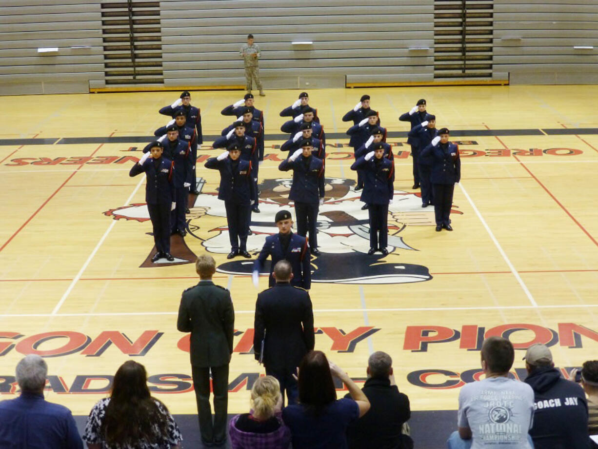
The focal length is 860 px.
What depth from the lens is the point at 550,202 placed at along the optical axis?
563 inches

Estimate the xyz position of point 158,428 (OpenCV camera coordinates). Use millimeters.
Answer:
(-740, 1074, 4531)

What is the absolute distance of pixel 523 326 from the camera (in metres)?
9.23

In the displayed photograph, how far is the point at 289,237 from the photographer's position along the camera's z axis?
8.72 metres

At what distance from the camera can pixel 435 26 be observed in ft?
92.2

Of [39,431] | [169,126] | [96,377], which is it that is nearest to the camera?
[39,431]

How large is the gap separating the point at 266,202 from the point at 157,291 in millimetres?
4607

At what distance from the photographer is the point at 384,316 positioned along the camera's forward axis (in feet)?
31.5

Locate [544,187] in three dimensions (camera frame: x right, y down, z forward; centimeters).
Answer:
(434, -66, 1523)

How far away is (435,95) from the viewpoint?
26062 mm

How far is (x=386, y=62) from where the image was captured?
2811 cm

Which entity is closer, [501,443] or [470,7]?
[501,443]

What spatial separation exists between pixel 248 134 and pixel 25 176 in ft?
17.2

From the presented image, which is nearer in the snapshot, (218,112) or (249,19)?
(218,112)

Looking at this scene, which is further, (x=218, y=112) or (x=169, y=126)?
(x=218, y=112)

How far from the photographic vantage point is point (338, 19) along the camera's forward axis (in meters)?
27.8

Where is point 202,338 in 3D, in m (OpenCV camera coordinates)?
(-0.74, 0.87, 6.59)

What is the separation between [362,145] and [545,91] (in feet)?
44.4

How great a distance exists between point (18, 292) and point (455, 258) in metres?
5.71

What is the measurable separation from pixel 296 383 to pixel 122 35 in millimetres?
23224

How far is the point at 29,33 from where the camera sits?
27938mm

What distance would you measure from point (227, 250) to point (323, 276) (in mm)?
1820

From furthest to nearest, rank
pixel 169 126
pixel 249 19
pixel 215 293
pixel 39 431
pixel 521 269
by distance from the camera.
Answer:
pixel 249 19 → pixel 169 126 → pixel 521 269 → pixel 215 293 → pixel 39 431
